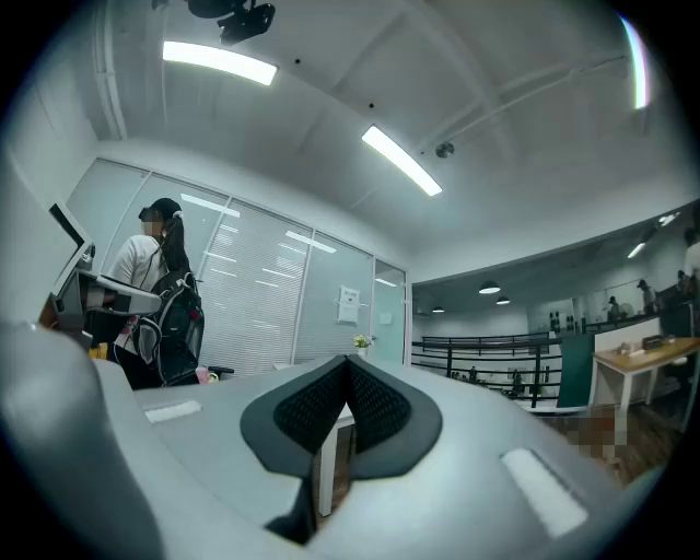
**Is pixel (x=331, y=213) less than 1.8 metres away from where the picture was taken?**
nope

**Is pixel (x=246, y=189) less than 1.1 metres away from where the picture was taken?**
nope

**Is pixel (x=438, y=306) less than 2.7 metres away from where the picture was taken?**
nope

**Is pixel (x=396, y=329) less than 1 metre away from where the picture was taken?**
nope

